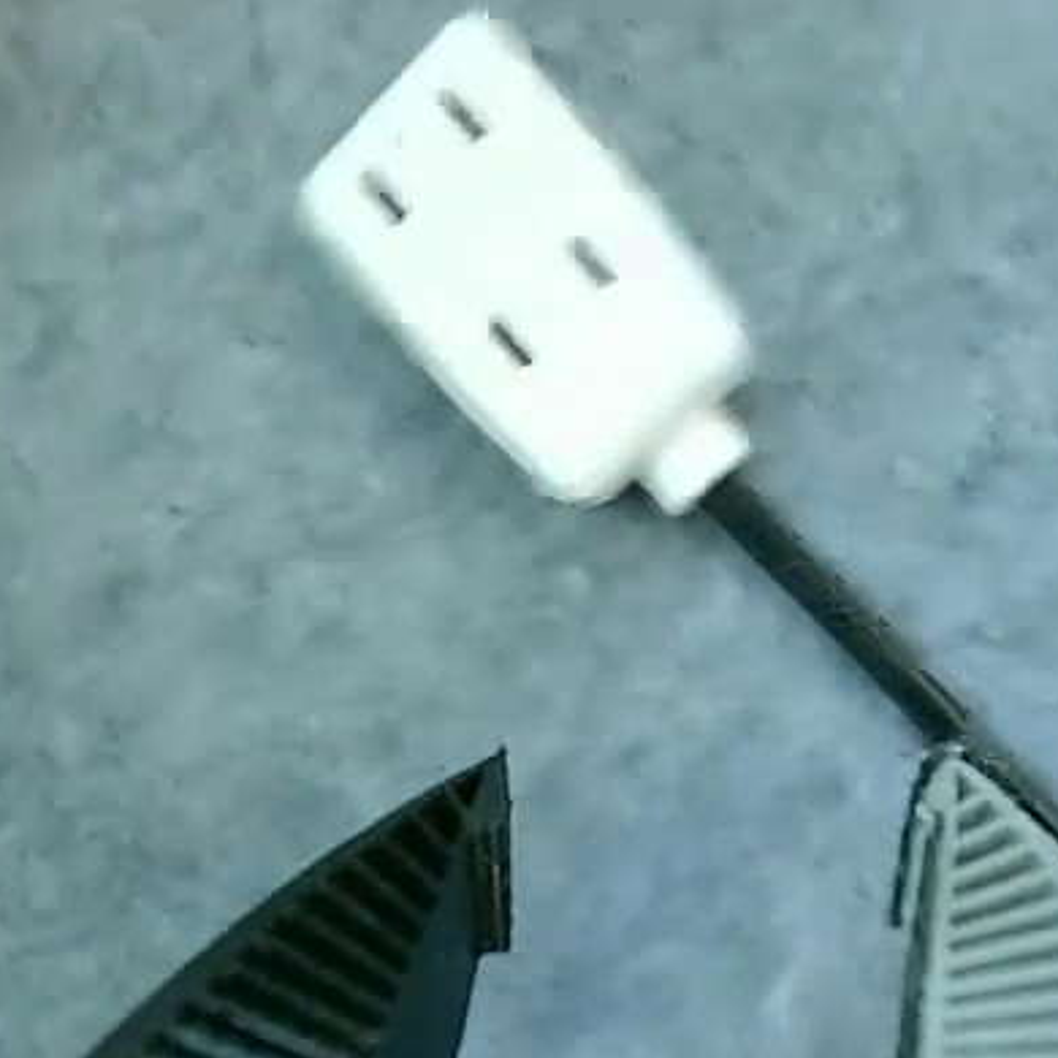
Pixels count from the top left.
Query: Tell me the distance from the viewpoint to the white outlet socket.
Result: 135 millimetres.
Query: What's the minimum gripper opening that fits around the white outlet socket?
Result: 31 millimetres.
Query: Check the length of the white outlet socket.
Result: 57 millimetres.
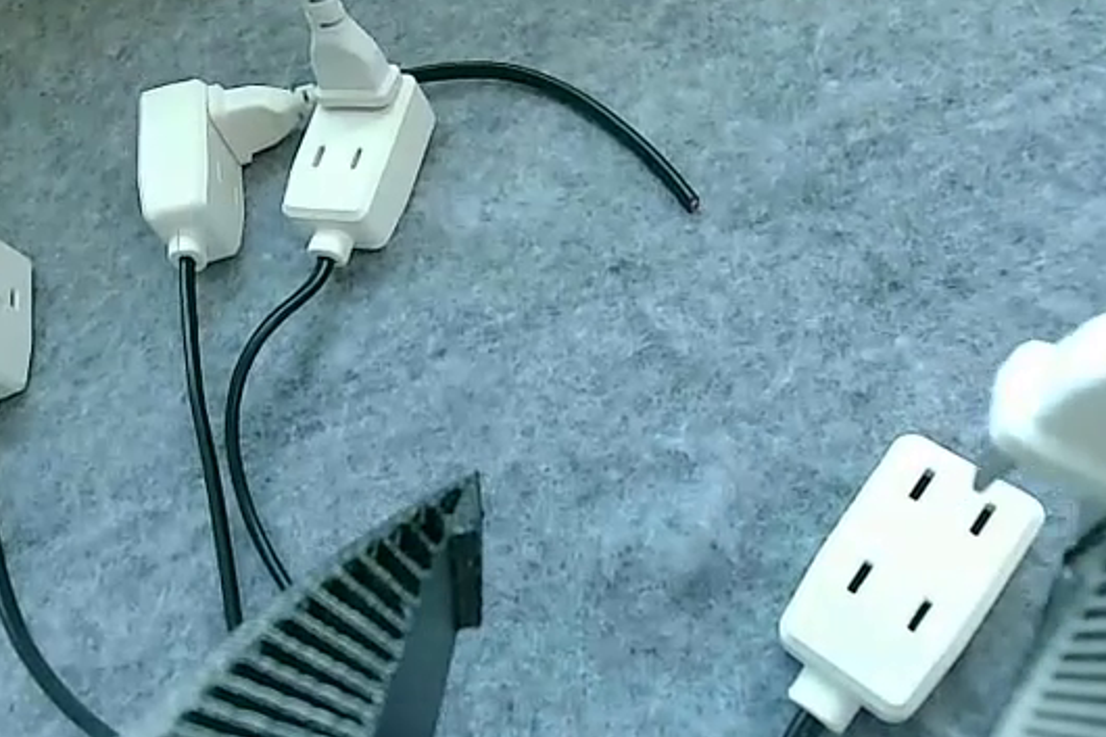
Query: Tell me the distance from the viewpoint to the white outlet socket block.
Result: 175 millimetres.
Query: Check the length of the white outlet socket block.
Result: 49 millimetres.
